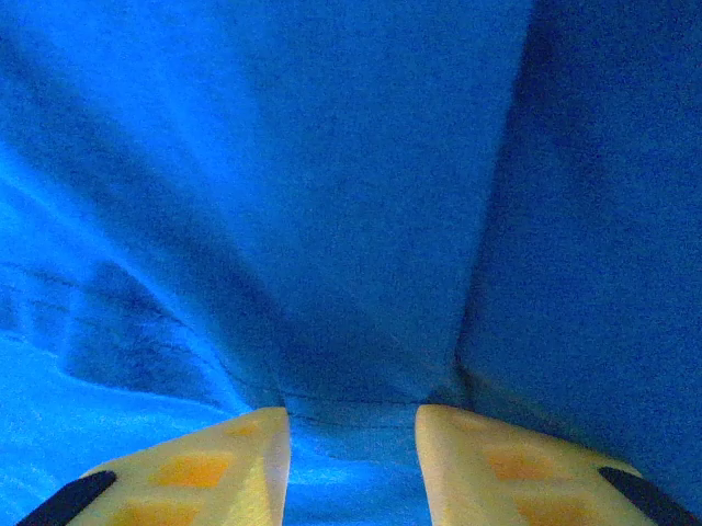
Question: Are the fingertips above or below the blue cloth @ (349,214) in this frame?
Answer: The fingertips appear below the blue cloth @ (349,214) in the frame.

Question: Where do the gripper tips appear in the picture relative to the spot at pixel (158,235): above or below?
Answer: The gripper tips appear below the spot at pixel (158,235) in the picture.

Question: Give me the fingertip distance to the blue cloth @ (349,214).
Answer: The fingertips are 4.9 centimeters from the blue cloth @ (349,214).

